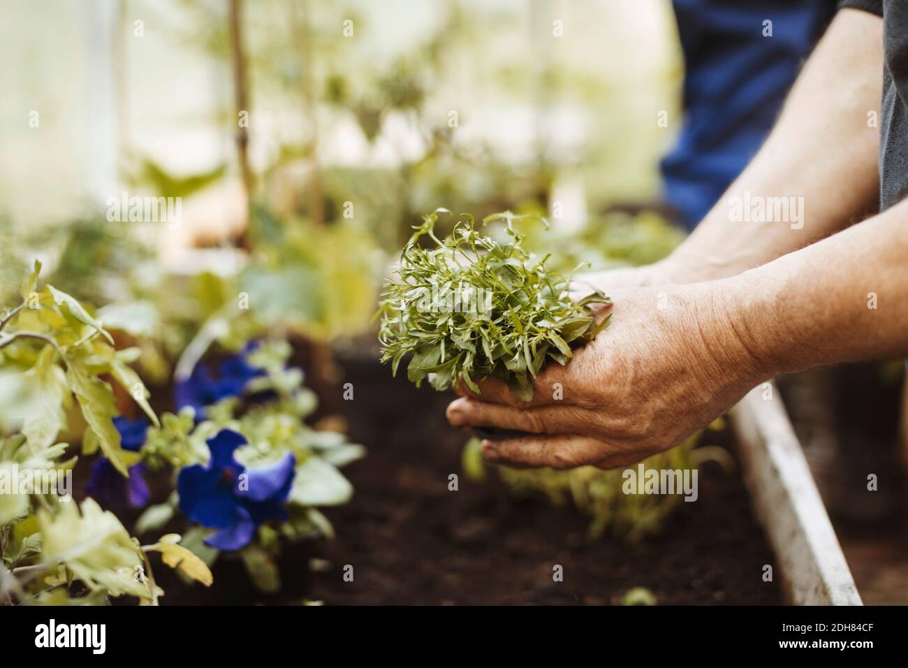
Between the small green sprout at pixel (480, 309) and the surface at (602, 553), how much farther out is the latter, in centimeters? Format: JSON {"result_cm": 26.0}
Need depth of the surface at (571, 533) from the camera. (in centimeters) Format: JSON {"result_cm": 95.1}
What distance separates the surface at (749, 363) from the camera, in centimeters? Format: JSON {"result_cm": 63.4}
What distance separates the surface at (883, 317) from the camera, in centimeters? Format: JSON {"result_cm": 57.9}
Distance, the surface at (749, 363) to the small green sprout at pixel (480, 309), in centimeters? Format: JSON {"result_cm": 16.4}
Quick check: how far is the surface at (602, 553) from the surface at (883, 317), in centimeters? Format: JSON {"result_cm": 40.5}
